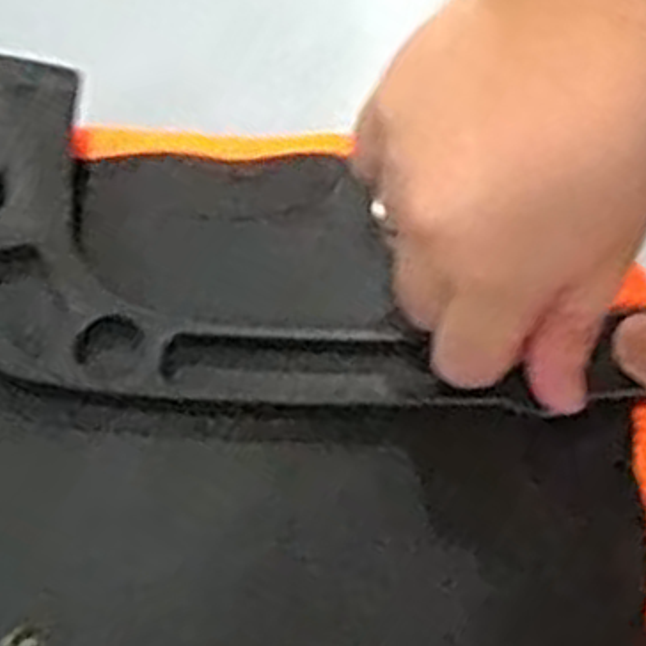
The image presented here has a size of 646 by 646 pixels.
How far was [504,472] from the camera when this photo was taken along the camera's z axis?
36.3 cm

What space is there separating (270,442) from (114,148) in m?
0.14

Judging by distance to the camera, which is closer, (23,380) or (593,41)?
(593,41)

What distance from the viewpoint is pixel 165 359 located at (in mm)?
396

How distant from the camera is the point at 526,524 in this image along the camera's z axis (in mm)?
356

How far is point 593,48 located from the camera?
0.978 feet

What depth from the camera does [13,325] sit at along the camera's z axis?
0.41m

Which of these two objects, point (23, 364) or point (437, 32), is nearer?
point (437, 32)

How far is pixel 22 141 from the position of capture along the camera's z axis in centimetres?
43.4

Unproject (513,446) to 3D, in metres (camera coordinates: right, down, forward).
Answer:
(0.056, 0.036, 0.365)

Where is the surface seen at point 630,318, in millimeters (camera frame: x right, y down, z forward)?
(88, -1, 354)

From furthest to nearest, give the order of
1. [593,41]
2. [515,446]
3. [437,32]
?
[515,446] > [437,32] > [593,41]

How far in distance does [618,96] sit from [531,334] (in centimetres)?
6.6

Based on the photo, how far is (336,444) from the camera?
38.0 centimetres

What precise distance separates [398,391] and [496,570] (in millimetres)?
62

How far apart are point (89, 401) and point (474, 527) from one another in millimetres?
125

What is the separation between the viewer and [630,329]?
354mm

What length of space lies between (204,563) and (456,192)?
14.0 cm

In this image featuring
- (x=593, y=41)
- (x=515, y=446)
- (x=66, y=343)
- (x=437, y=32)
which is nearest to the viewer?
(x=593, y=41)

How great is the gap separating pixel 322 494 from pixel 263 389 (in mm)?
37

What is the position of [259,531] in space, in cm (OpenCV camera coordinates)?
(-1.8, 6.2, 37.6)

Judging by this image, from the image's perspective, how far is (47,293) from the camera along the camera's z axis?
409 millimetres

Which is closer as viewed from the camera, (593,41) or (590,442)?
(593,41)
